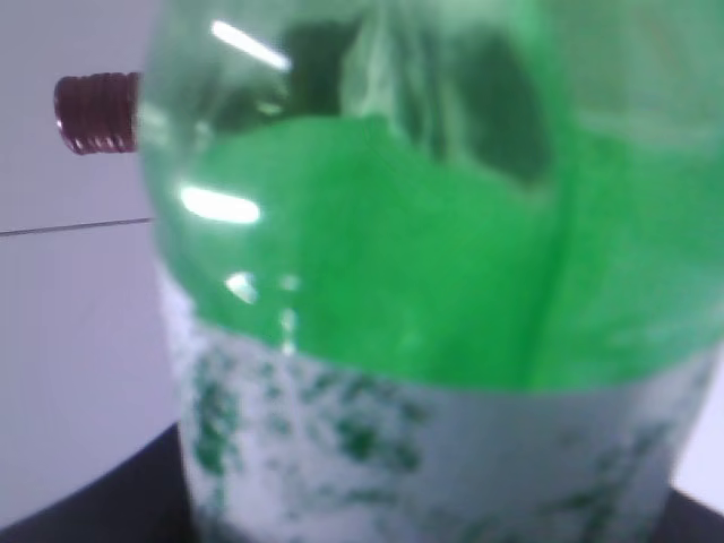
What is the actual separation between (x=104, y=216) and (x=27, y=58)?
107 millimetres

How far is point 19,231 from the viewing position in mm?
388

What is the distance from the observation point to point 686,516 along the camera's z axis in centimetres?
6.6

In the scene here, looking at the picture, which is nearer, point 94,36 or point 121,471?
point 121,471

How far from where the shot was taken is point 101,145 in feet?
0.629

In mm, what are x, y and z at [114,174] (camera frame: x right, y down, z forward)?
(-169, -55, 377)

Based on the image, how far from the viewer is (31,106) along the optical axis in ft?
1.180

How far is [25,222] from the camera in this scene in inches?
14.94

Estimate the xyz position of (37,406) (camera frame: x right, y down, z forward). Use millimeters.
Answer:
(-241, 111, 413)

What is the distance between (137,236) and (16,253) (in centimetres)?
8.3

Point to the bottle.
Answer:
(453, 283)

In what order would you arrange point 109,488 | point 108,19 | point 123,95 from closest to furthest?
1. point 109,488
2. point 123,95
3. point 108,19

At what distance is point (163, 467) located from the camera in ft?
0.253

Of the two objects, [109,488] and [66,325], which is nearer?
[109,488]

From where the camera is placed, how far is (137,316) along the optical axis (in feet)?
1.322

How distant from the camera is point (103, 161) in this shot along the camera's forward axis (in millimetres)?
375

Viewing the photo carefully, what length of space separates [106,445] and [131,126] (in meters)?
0.323

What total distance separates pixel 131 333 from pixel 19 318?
0.075m
